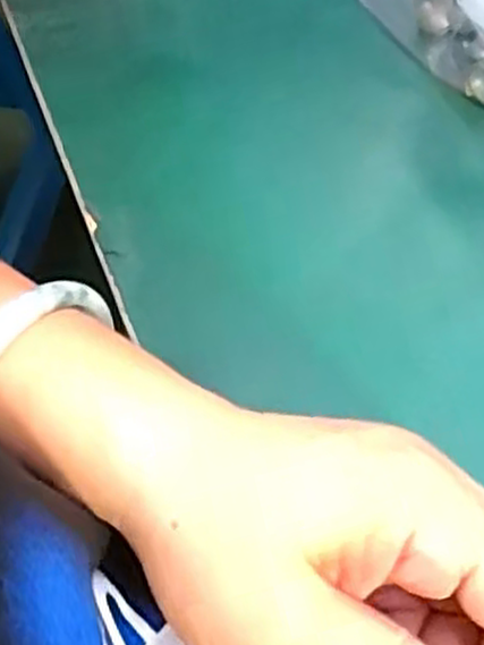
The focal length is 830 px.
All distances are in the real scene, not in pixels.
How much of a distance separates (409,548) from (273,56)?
0.235 metres

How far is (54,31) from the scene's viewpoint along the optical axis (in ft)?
1.256

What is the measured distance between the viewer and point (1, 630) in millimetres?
153

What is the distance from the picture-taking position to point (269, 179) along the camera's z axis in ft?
1.092

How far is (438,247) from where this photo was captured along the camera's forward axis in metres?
0.310

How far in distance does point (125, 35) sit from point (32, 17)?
0.050 metres

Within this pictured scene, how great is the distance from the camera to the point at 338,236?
318mm

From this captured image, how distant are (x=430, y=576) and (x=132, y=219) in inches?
7.11

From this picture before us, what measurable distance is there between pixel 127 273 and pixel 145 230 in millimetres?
20

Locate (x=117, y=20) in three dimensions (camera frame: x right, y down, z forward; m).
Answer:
(-0.061, -0.147, 0.385)

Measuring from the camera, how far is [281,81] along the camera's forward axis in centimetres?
35.6

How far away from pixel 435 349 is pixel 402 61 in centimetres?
14.1

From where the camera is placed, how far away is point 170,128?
1.153 feet

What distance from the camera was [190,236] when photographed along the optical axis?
0.325m

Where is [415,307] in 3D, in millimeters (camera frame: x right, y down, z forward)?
(61, -7, 301)

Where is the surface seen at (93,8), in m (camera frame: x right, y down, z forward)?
(-0.074, -0.156, 0.390)

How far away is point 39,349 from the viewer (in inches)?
9.45

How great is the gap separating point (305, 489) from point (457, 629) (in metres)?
0.064
